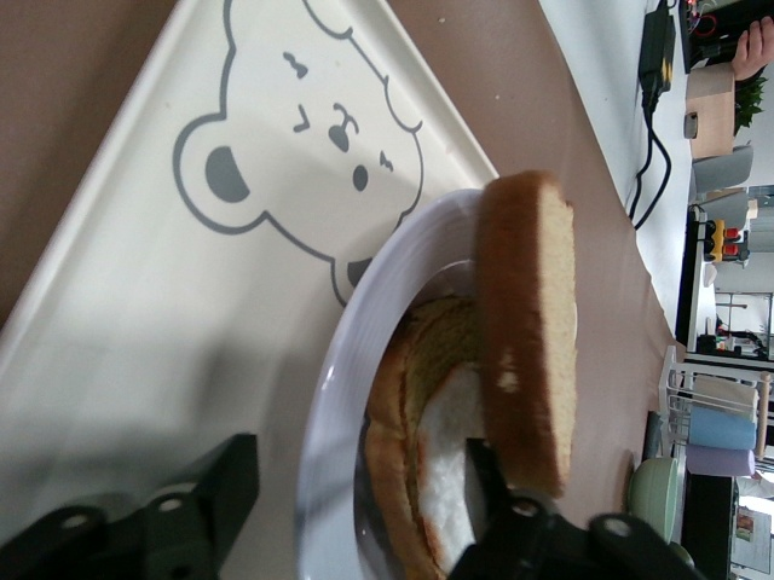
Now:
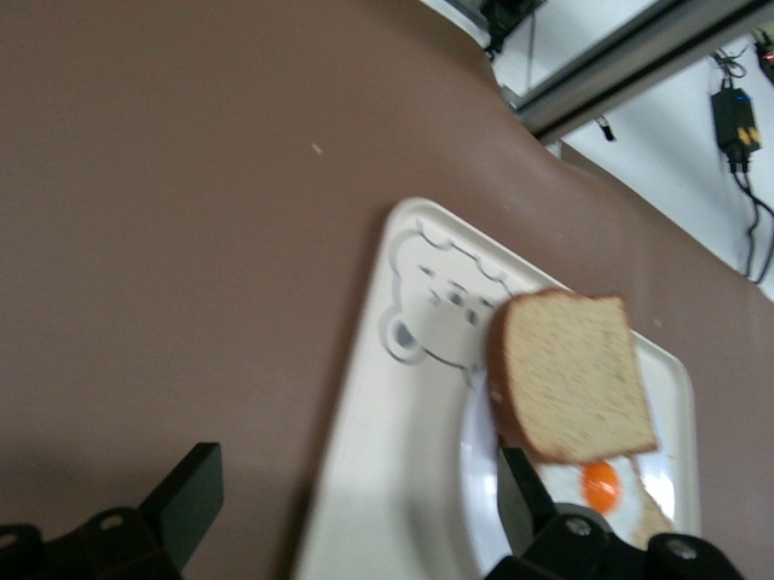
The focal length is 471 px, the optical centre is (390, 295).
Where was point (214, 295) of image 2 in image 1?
out of view
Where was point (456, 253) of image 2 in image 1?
[353, 54]
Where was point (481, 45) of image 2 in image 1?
out of view
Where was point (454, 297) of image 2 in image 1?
[337, 134]
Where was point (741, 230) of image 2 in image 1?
[634, 172]
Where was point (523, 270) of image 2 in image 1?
[449, 128]
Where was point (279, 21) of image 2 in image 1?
out of view
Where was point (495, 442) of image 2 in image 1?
[366, 397]
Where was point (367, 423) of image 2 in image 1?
[108, 347]
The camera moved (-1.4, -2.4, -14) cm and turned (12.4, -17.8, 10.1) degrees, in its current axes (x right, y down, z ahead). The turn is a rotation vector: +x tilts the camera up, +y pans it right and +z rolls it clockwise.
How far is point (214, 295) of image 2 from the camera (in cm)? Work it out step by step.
Same point in image 1: out of view, so can't triangulate
Depth by eye: about 23.7 cm
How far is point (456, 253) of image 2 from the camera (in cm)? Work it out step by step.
Same point in image 1: (353, 54)
Lens distortion: small
Without the rotation = (353, 54) rotated by (-12.4, 17.8, -10.1) degrees = (467, 166)
Disparity in y = 166 - 253 = -87 px
Pixels from centre = 166 - 295 = -129 px
Depth = (focal length * move down - pixels from centre * move ahead) / disparity = (471 * (-2.4) - (-129) * (-14)) / (-87) = (-1130.4 - 1806) / (-87) = -2936.4 / (-87) = 33.8 cm
